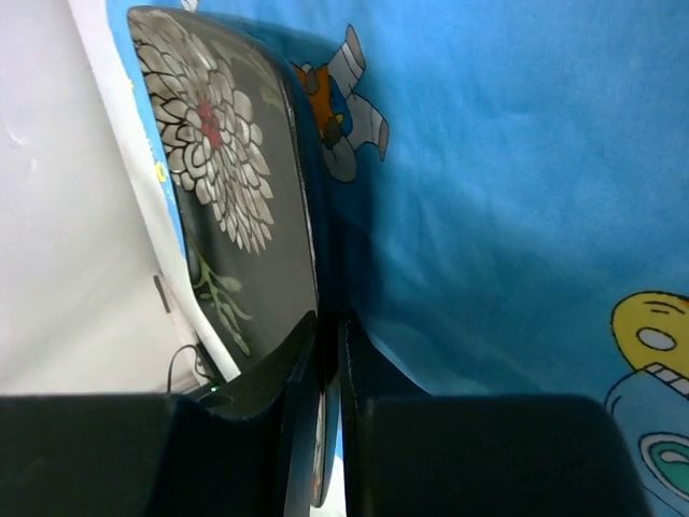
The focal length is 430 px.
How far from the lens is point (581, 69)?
0.219 ft

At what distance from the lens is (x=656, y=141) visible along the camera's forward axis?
6.2 cm

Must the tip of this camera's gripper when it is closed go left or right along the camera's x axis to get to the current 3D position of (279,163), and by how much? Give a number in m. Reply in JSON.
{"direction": "left", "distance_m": 0.020}

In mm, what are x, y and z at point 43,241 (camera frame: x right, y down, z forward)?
(-469, -31, 652)

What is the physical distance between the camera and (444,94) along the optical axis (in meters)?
0.091

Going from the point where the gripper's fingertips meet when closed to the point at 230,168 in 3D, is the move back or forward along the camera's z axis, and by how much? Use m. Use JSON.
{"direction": "forward", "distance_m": 0.059}

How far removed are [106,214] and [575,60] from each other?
752 mm

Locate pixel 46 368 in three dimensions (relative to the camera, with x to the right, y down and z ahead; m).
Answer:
(-0.539, 0.193, 0.756)

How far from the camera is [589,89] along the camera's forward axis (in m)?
0.067

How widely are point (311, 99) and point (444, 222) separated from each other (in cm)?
6.7

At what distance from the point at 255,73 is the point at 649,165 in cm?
12.1

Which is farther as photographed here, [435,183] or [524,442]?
[435,183]

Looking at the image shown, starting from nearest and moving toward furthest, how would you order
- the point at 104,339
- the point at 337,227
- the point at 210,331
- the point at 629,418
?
the point at 629,418
the point at 337,227
the point at 210,331
the point at 104,339

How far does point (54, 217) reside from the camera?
642 mm

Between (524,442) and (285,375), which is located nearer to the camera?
(524,442)

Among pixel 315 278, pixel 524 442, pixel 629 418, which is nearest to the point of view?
pixel 524 442

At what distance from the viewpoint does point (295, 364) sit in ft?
0.306

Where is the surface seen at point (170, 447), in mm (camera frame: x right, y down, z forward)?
(-13, 14, 32)

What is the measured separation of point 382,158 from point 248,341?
0.590 ft

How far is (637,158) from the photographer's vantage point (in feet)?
0.212

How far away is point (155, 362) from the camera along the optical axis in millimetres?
891

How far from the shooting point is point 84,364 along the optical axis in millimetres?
796

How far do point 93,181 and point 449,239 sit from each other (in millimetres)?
694

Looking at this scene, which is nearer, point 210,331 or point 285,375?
point 285,375

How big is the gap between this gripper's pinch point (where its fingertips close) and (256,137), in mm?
77

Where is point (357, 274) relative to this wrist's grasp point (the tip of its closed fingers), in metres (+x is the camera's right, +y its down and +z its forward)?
(0.009, -0.015, 0.003)

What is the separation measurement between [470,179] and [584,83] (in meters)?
0.030
